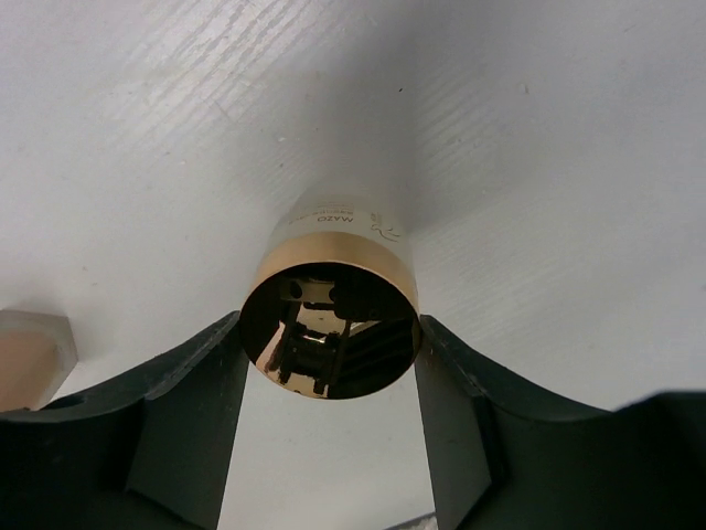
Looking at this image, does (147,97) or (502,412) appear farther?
(147,97)

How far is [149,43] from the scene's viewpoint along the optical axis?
14.1cm

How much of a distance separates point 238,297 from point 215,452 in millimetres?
97

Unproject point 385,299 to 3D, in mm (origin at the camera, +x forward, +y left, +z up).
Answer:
(132, -11, -8)

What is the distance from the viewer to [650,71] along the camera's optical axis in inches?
5.71

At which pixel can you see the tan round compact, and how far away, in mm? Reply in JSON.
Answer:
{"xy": [332, 320], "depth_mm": 137}

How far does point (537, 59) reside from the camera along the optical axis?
143mm

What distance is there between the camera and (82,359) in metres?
0.22

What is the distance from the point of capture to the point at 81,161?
0.16 meters

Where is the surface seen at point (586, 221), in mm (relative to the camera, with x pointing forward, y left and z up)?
(176, -98, 21)

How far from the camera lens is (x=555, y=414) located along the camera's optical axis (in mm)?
62

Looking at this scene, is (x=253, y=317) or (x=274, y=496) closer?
(x=253, y=317)

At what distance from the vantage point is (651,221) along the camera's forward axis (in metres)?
0.18

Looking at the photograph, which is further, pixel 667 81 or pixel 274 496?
pixel 274 496

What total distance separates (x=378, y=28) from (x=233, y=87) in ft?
0.17

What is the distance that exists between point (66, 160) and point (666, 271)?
10.01 inches

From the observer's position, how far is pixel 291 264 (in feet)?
0.42

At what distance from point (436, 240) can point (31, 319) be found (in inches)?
7.51
